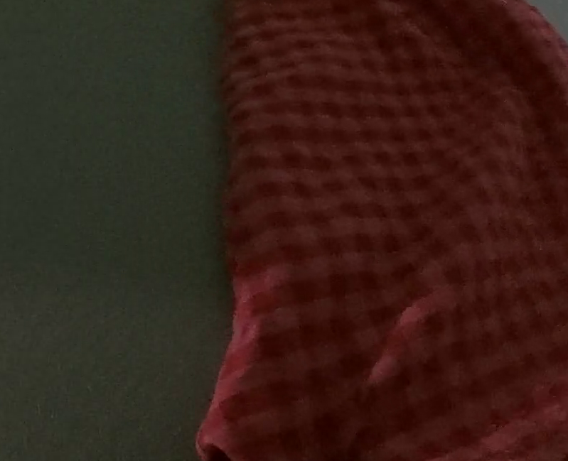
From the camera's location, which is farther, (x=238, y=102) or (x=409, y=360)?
(x=238, y=102)

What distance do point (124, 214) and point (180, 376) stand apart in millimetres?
72

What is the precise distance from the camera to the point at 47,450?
143 mm

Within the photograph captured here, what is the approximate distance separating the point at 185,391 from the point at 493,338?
0.352ft

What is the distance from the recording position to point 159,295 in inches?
7.27

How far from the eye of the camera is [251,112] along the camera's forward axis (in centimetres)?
22.1

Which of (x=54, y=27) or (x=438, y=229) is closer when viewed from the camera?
(x=438, y=229)

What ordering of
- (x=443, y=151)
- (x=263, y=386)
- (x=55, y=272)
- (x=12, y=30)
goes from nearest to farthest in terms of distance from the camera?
1. (x=263, y=386)
2. (x=55, y=272)
3. (x=443, y=151)
4. (x=12, y=30)

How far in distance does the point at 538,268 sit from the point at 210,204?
0.136 metres

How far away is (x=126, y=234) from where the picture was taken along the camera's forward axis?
0.199 metres

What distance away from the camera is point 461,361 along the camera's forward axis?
16.4 centimetres

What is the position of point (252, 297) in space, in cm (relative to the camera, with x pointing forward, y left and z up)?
(15.7, 0.9, -2.0)

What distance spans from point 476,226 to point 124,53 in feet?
0.665

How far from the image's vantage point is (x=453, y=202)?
0.205 meters

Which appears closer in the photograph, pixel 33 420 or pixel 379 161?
pixel 33 420

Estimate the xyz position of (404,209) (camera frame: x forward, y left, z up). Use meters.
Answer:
(0.198, -0.045, 0.009)

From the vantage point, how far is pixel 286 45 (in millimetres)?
250

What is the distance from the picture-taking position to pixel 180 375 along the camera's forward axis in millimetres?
167

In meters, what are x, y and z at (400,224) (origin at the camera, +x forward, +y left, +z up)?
(0.193, -0.043, 0.003)

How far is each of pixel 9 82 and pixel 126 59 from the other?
6.4 centimetres

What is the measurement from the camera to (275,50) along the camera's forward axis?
248mm

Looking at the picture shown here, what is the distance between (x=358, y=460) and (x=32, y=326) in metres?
0.118

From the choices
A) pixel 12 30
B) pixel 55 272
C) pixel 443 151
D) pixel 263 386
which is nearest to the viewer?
pixel 263 386
